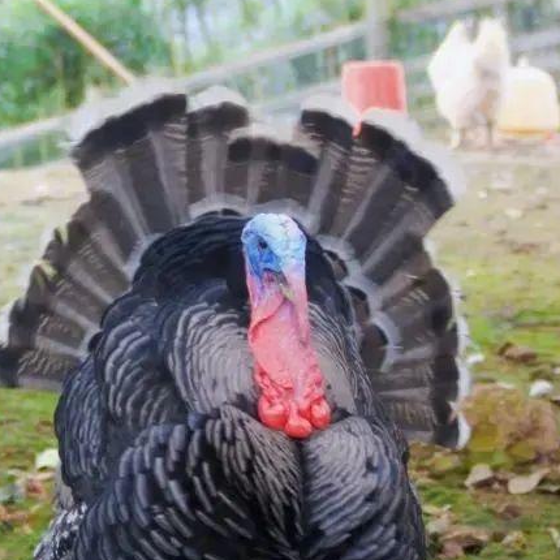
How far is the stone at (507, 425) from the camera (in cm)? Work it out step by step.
Opposite edges: (468, 421), (558, 422)
Actual size ≈ 24.9 cm
Apparent size = sqrt((558 - 468)^2 + (422 - 421)^2) = 90 px
Focal length ≈ 1780 px
Distance = focal length * actual size / apparent size = 1780 * 24.9 / 90 = 492.5 cm
